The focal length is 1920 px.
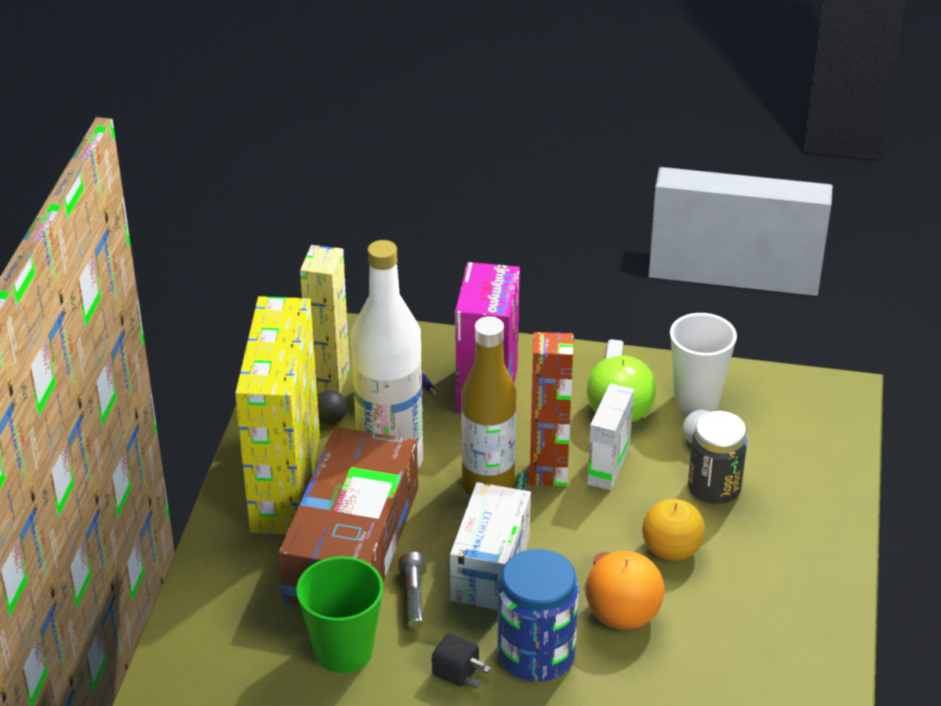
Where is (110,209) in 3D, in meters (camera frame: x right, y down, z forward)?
(-0.439, -0.175, 2.335)

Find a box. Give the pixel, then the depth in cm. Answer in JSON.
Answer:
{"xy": [277, 412], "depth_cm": 200.3}

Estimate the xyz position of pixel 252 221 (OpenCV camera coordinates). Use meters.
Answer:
(-0.436, -0.262, 3.831)

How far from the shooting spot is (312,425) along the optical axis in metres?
2.172

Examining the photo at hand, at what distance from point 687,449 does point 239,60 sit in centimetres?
233.8

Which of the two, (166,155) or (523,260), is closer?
(523,260)

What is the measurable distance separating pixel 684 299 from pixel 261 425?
5.740 ft

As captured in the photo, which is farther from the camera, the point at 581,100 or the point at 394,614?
the point at 581,100

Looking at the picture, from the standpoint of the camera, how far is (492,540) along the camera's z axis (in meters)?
2.013

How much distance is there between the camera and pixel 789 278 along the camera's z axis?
11.904 feet

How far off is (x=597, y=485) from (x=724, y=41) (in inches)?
93.77

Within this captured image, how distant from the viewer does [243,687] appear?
195.5 cm

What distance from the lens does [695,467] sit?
2.132 meters

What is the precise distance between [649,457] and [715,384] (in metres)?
0.116

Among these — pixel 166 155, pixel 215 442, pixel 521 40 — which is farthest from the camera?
pixel 521 40

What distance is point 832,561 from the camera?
208.9cm

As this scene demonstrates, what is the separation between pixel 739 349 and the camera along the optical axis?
3.527m

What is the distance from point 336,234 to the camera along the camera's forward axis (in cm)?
379.7
